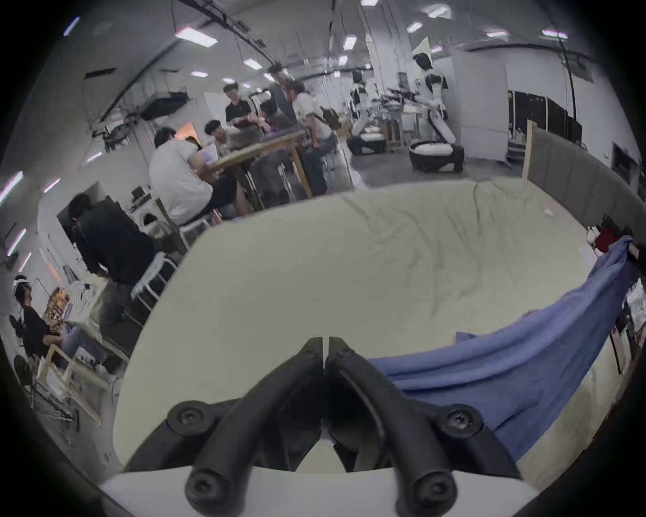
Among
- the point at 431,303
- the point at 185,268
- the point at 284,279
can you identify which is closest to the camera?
the point at 431,303

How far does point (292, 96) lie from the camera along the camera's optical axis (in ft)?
4.800

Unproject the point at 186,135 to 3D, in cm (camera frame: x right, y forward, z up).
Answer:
(-474.5, 456.9, 428.5)

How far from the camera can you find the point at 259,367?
0.346 meters

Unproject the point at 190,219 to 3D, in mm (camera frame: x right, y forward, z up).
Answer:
(-984, 1185, 290)

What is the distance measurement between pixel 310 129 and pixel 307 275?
1755 millimetres

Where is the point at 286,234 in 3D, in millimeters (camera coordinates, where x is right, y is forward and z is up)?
(-140, 704, 93)

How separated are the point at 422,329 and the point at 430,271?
0.518 ft

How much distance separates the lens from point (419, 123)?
3078mm

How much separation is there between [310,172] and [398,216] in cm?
144.4

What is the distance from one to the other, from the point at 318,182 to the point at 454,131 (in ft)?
7.887

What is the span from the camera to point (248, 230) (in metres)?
0.808

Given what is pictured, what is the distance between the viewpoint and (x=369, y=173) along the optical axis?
92.86 inches

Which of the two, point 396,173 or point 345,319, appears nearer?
point 345,319

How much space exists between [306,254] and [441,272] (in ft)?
1.264

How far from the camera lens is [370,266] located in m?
0.487

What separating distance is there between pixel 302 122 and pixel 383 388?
84.44 inches

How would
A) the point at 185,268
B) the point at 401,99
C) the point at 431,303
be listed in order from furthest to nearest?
1. the point at 401,99
2. the point at 185,268
3. the point at 431,303

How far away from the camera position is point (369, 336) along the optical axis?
0.350 meters

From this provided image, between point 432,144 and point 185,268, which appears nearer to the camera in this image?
point 185,268

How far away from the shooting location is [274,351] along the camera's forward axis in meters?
0.370

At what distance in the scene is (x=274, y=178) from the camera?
6.881ft

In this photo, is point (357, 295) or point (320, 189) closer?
point (357, 295)
